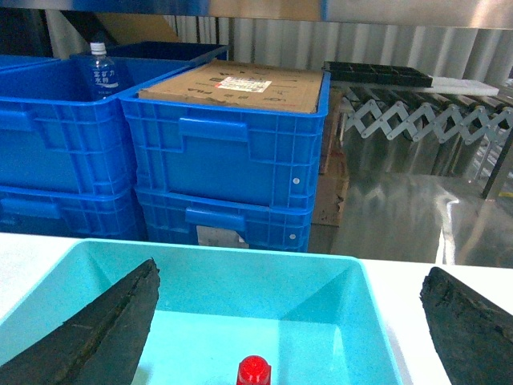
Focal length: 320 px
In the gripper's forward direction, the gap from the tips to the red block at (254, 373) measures 9.5 centimeters.
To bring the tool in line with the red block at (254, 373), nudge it left.
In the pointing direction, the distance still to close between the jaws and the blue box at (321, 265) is 19.4 centimeters.
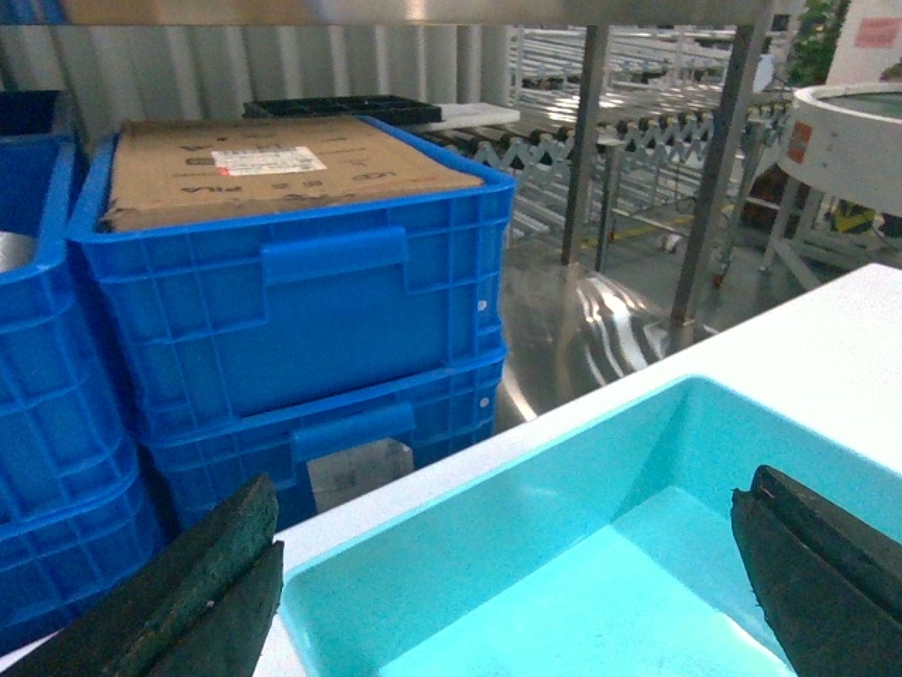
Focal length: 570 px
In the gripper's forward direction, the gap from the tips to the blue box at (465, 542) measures 15.0 centimeters.
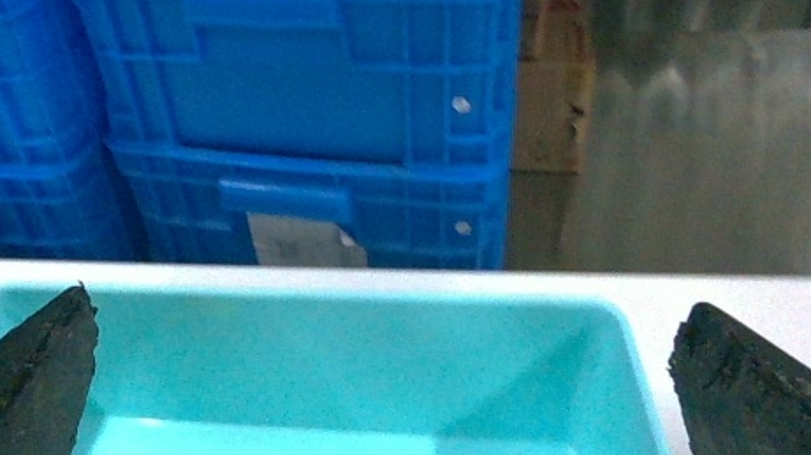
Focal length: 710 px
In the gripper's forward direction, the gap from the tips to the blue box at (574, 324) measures 17.0 centimeters.
